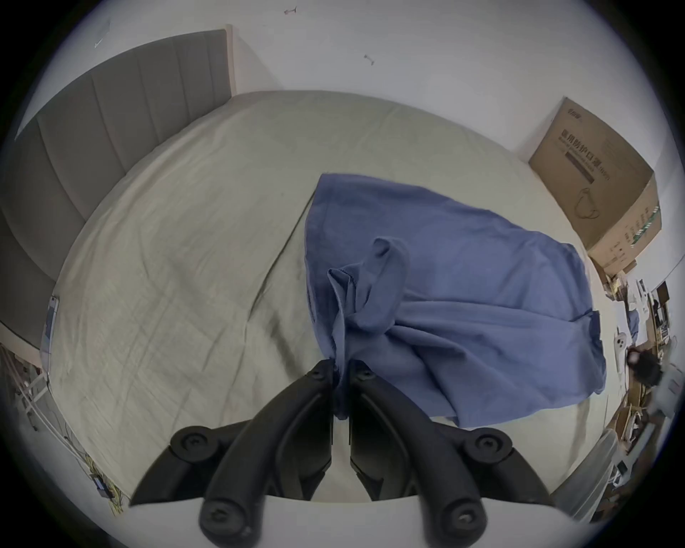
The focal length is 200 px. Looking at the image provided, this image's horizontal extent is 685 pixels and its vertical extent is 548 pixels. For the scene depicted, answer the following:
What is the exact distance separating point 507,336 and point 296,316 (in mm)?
219

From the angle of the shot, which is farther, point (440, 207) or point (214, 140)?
point (214, 140)

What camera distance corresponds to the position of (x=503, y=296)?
199 millimetres

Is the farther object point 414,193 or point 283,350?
point 414,193

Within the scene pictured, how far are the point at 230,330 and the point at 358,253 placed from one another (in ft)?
0.467

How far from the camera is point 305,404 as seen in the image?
6.8cm

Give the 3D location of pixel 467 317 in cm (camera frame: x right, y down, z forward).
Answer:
(12.5, 4.3, 17.6)

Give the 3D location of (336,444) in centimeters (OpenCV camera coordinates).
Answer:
(-0.5, 13.1, 12.2)

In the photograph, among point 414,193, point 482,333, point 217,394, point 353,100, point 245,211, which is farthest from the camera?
point 353,100

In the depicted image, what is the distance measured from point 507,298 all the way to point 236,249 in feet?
1.056

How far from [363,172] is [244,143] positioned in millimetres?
241

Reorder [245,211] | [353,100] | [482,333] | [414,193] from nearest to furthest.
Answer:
[482,333] → [245,211] → [414,193] → [353,100]

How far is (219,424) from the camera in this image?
114 mm

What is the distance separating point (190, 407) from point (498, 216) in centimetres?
47.8

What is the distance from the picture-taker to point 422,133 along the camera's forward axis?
17.17 inches

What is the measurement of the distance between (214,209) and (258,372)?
204 mm

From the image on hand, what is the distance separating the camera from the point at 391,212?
9.56 inches

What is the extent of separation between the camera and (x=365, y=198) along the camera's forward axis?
0.245 m

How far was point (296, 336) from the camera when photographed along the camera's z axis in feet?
0.529

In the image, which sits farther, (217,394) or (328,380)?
(217,394)

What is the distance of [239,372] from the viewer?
13.9 cm

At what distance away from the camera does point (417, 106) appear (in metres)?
0.632

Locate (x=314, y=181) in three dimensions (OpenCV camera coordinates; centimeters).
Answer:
(-3.9, -12.9, 26.0)
